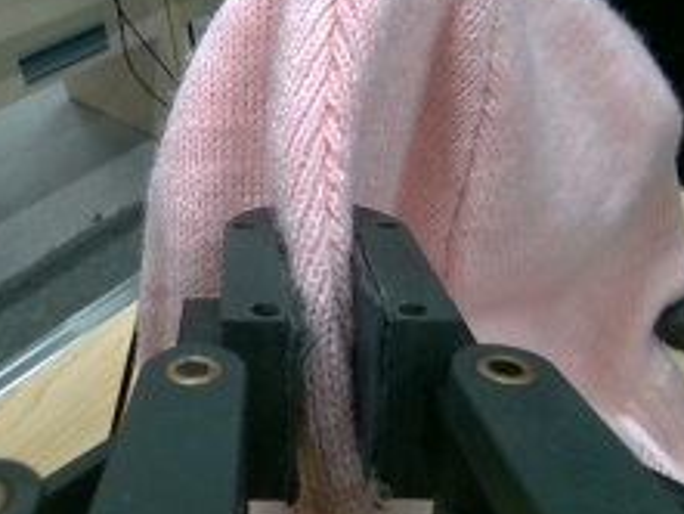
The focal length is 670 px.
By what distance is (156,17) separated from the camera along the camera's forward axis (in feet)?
4.810

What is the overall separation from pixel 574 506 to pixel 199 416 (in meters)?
0.032

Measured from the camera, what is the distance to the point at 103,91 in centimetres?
177.7

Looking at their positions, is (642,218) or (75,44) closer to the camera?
(642,218)

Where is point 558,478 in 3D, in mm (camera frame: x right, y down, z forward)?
(18, 18, 60)

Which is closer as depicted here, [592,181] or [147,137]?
[592,181]

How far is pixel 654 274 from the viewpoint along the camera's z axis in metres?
0.206

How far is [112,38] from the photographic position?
4.577ft

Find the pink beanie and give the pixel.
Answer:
(450, 147)

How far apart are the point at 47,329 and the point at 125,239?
280mm

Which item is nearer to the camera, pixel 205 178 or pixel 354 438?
pixel 354 438

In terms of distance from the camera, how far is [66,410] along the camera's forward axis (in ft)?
1.239

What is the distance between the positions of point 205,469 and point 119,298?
129.3 centimetres

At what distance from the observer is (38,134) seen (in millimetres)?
1769

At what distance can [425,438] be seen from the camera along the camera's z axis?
0.276 ft

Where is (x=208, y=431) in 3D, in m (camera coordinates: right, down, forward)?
(-0.012, 0.016, 0.061)

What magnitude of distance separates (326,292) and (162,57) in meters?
1.577

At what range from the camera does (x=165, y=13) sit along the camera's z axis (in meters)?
1.484
